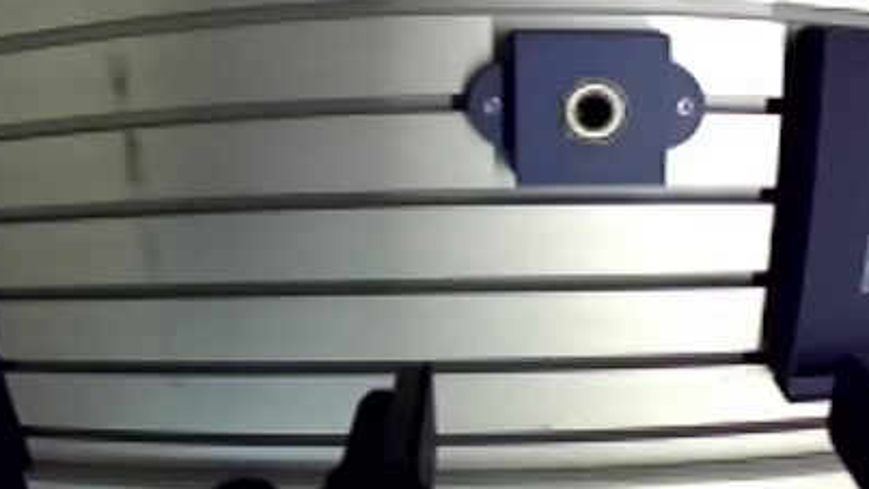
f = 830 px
Q1. I need the width of the dark blue square housing at (542, 141).
A1. Around 7.6 centimeters across.

Q2. Guess the length of the dark blue square housing at (542, 141).
A2. Best guess, 12.5 centimeters.

Q3. What distance separates the dark blue square housing at (542, 141) from the bearing at (574, 106)?
A3. The distance is about 2.3 centimeters.

